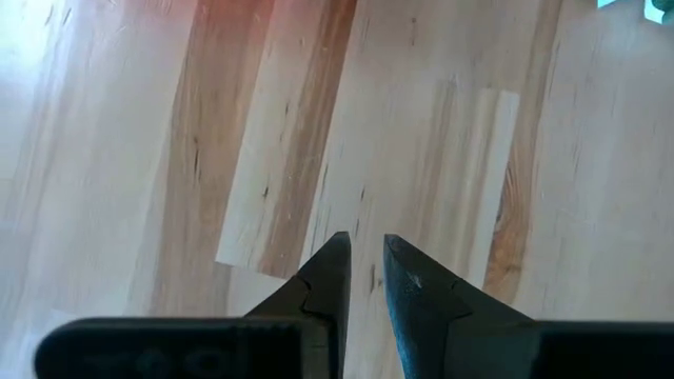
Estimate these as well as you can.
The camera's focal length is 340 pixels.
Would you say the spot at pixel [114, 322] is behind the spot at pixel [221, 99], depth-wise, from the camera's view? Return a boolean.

false

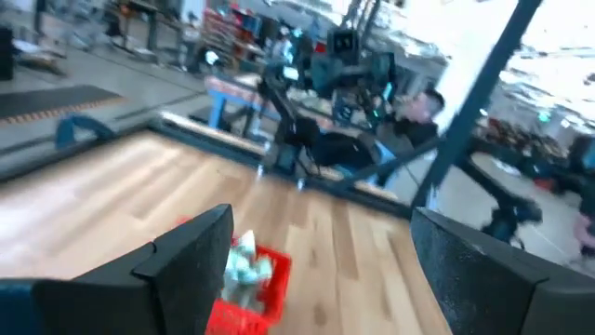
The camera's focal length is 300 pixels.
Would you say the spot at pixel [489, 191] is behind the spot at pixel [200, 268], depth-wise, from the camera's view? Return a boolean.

true

